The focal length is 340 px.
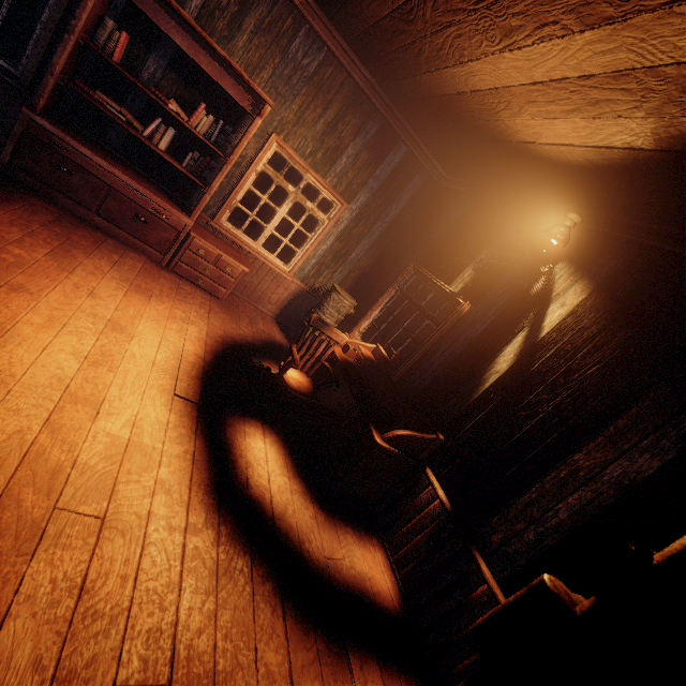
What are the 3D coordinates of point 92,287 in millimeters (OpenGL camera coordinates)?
(-2567, 566, -3518)

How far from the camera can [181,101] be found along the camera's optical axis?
460 centimetres

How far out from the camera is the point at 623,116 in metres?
2.40

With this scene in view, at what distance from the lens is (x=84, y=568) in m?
1.75

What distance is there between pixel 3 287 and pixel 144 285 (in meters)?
1.53

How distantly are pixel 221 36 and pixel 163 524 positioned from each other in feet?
18.2

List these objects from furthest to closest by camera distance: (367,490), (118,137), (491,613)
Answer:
(118,137) → (367,490) → (491,613)

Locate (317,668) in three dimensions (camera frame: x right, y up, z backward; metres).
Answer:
(-0.16, -2.06, -2.17)

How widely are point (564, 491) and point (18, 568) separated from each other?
3431 millimetres

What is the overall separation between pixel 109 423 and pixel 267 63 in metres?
4.91

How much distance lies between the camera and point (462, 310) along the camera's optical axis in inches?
169

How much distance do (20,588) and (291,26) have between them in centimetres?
609

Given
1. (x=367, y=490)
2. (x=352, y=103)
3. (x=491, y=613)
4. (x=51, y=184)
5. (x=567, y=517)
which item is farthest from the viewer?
(x=352, y=103)

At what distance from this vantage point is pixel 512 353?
3.58 meters

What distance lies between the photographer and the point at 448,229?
538cm

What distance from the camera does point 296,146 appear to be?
5234 millimetres

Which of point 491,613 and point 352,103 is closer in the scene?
point 491,613

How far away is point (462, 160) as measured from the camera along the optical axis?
4.99 metres

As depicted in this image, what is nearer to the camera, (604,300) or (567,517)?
(567,517)

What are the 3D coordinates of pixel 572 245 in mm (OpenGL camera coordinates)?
(2459, 1037, -3668)

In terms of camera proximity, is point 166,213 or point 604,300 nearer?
point 604,300

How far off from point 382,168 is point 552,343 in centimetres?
403

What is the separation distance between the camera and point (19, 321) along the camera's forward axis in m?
2.61
